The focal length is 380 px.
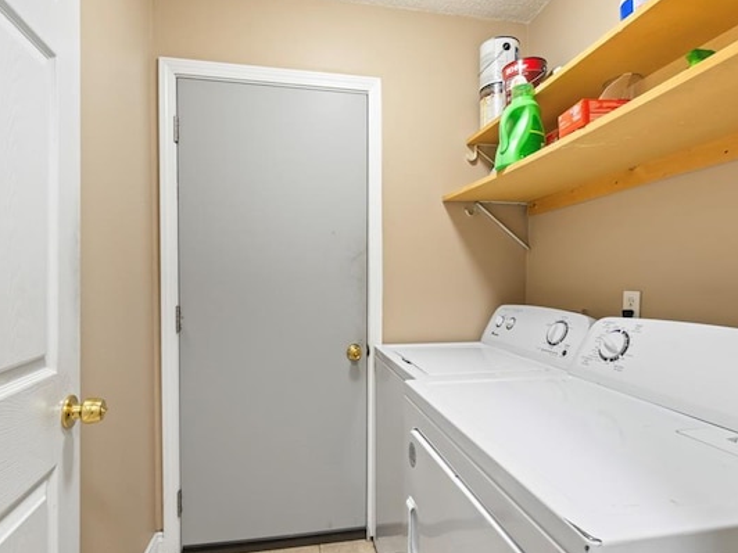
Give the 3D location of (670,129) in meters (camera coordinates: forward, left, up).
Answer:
(1.05, -0.81, 0.39)

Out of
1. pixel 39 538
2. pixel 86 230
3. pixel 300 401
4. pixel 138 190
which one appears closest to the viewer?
pixel 39 538

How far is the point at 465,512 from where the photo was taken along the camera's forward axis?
0.83m

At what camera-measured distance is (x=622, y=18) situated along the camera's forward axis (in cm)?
114

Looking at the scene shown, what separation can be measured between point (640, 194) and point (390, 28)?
1.39m

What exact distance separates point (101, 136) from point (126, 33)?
51 cm

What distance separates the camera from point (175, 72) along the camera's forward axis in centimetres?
171

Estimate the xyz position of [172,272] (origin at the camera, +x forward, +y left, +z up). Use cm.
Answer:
(171, 88, 2)

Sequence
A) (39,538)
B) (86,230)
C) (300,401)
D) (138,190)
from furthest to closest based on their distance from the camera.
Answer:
(300,401) → (138,190) → (86,230) → (39,538)

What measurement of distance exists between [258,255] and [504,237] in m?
1.27

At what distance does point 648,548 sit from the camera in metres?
0.52

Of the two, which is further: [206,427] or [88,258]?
[206,427]

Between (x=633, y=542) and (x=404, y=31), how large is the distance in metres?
2.15

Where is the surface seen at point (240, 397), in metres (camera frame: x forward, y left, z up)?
(1.78, 0.60, -0.56)

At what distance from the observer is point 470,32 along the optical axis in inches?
79.5

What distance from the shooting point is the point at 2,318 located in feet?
2.01

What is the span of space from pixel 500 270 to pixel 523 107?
88 centimetres

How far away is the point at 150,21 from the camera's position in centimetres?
171

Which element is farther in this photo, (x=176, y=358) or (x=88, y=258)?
(x=176, y=358)

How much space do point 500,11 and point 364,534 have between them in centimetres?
271

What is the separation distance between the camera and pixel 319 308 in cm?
185

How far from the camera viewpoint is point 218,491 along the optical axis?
177 centimetres

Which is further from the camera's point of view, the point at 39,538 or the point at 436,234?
the point at 436,234
